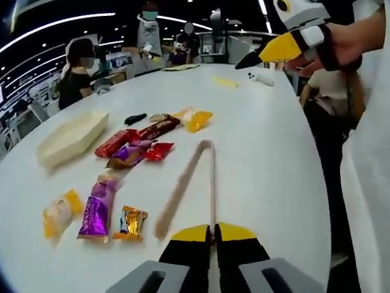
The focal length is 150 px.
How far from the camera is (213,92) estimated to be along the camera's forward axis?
0.469 meters

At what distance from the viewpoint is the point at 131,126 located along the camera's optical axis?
30.5 cm

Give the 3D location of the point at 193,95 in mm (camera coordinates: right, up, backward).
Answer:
(-7, 155, -451)

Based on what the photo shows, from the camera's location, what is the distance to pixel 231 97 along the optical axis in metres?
0.412

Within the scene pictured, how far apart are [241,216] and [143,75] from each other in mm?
1385

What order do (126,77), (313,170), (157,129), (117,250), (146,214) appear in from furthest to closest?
(126,77) > (157,129) > (313,170) > (146,214) > (117,250)

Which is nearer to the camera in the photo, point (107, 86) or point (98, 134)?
point (98, 134)

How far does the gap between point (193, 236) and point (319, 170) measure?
185 mm

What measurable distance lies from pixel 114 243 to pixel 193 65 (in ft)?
5.177

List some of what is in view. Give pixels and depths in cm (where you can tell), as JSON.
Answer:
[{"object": "cream container", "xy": [72, 137]}, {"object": "white table", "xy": [277, 162], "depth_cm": 17.9}]

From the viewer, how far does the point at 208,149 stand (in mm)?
214

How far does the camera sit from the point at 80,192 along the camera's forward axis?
157 mm

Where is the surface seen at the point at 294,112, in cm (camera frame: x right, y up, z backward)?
(24.6, 8.7, -31.9)

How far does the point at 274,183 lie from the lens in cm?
15.1

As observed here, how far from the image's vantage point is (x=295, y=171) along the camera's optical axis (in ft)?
0.530

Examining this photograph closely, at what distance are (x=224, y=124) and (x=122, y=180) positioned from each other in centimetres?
19.4

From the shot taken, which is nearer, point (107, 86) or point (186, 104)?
point (186, 104)

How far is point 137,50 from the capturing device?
3.677ft
